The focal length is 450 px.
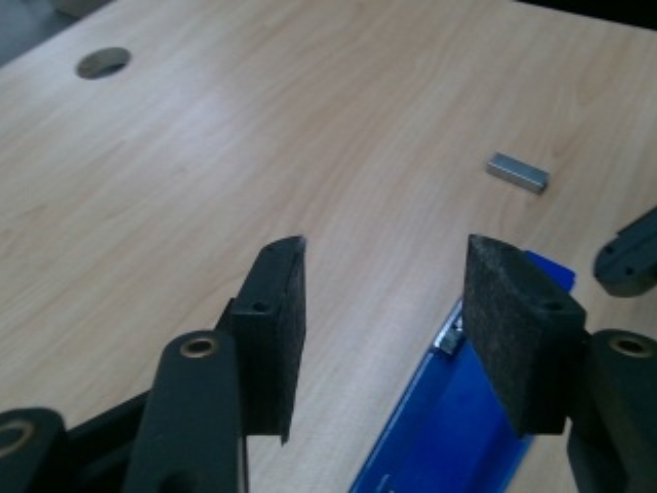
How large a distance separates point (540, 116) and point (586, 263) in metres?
0.122

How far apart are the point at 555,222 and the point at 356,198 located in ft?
0.389

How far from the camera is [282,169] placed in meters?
0.302

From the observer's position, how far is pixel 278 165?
12.00 inches

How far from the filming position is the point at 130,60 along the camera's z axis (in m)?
0.399

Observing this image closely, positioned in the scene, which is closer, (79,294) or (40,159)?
(79,294)

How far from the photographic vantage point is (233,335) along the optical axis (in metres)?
0.073

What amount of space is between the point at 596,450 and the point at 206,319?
0.207 meters

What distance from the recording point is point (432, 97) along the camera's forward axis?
32.9 cm

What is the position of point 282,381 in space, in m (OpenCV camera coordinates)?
(-0.008, 0.023, 0.077)

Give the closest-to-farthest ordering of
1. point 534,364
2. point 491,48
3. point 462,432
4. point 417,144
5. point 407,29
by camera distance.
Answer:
1. point 534,364
2. point 462,432
3. point 417,144
4. point 491,48
5. point 407,29

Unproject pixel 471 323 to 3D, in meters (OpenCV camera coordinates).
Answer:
(0.031, 0.017, 0.096)

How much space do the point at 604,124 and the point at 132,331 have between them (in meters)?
0.325

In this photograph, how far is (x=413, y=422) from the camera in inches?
7.32

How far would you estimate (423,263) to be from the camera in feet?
0.816

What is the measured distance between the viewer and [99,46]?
418 millimetres

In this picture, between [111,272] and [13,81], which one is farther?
[13,81]

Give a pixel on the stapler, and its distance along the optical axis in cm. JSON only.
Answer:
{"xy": [458, 422], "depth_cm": 16.7}
